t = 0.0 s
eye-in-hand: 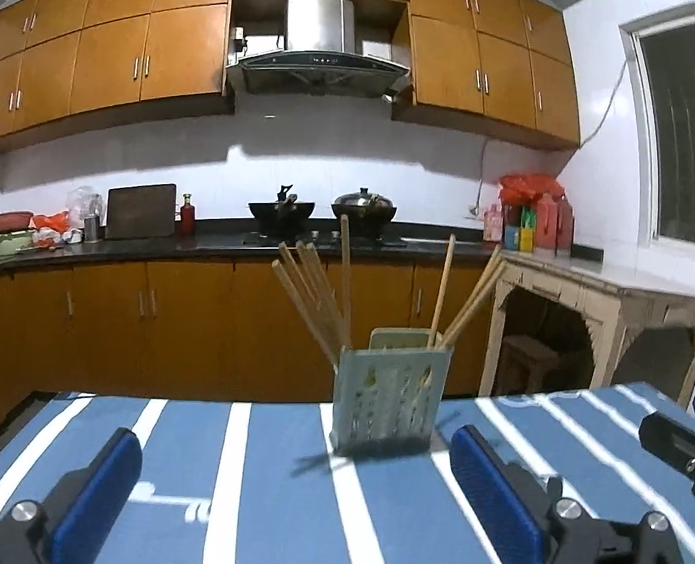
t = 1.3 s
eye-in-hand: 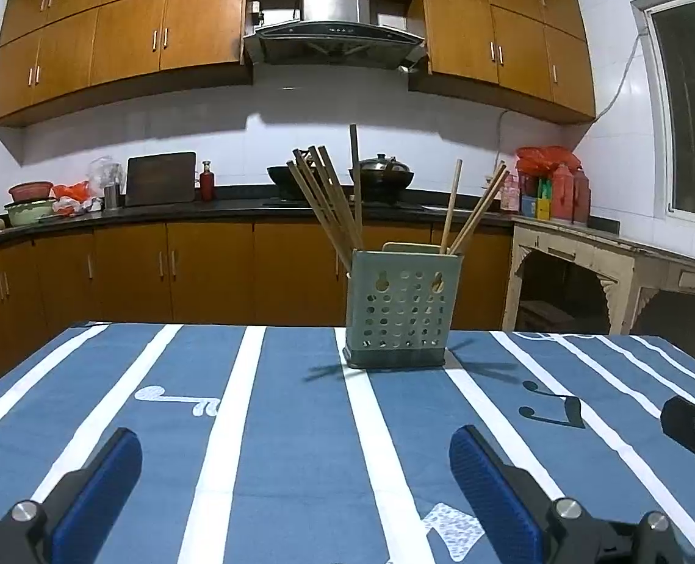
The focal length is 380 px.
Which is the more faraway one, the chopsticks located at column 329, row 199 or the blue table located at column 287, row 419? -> Farther: the chopsticks
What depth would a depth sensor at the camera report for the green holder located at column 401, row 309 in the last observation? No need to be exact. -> Its depth is about 45 centimetres.
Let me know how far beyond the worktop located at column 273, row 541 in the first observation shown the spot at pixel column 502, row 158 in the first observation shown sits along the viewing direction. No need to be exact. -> Something like 193 centimetres.
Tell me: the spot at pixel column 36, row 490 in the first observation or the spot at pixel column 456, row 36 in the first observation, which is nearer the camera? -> The spot at pixel column 36, row 490 in the first observation is closer to the camera.
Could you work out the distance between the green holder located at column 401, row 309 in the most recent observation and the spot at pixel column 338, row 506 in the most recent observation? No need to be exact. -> The distance is about 26 centimetres.
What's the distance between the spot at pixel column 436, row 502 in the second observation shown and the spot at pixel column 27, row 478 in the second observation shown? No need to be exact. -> Looks like 33 centimetres.
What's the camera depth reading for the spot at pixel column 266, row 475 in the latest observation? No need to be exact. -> About 25 centimetres.
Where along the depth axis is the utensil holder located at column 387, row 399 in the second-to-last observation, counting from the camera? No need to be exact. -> The camera is 42 centimetres from the utensil holder located at column 387, row 399 in the second-to-last observation.
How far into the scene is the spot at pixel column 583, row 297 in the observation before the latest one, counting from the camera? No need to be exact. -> It's about 106 centimetres away.
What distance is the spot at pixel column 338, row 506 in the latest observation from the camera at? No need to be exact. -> 23 centimetres.
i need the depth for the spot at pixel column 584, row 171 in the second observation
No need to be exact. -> It's 200 centimetres away.
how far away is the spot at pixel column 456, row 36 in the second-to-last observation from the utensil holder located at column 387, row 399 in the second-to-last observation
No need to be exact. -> Somewhere around 202 centimetres.
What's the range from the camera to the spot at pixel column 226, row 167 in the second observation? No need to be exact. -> Its depth is about 199 centimetres.
